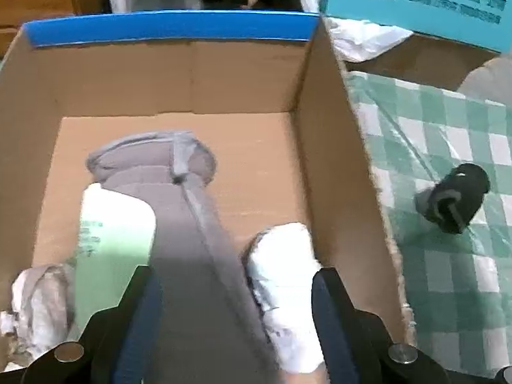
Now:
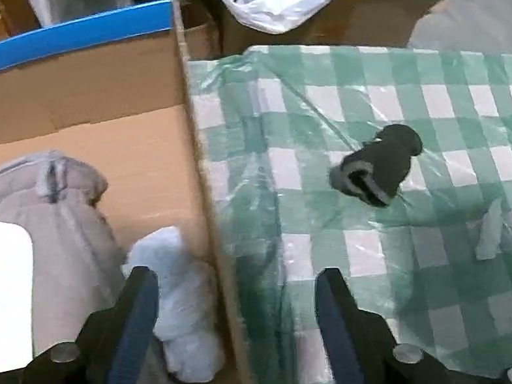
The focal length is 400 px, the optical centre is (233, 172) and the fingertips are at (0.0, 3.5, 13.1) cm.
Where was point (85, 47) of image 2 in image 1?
[222, 39]
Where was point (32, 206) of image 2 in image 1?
[153, 183]
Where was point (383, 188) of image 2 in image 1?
[463, 217]
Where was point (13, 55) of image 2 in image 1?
[144, 29]
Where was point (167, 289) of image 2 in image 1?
[287, 282]
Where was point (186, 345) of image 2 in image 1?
[297, 337]
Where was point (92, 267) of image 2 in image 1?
[212, 253]
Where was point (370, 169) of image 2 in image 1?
[458, 198]
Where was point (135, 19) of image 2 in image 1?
[275, 23]
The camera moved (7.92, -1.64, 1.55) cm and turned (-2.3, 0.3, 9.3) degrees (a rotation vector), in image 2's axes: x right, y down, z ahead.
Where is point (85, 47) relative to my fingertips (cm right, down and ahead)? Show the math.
Match in image 1: (222, 39)
Lens distortion: too large to triangulate
Estimated depth ≈ 25.8 cm
Right of the camera ≈ -10.4 cm
Down from the camera ≈ -8.8 cm
From the fingertips = (right, down, depth) − fingertips = (-10.4, -8.8, 25.8) − (0.0, 3.5, 13.1) = (-10.4, -12.3, 12.7) cm
If I closed now, would that point be between the fingertips? no
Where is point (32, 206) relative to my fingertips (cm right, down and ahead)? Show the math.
Match in image 1: (153, 183)
Lens distortion: too large to triangulate
Estimated depth ≈ 23.2 cm
Right of the camera ≈ -12.9 cm
Down from the camera ≈ 2.2 cm
From the fingertips = (right, down, depth) − fingertips = (-12.9, 2.2, 23.2) − (0.0, 3.5, 13.1) = (-12.9, -1.3, 10.1) cm
If I closed now, would that point be between the fingertips? no
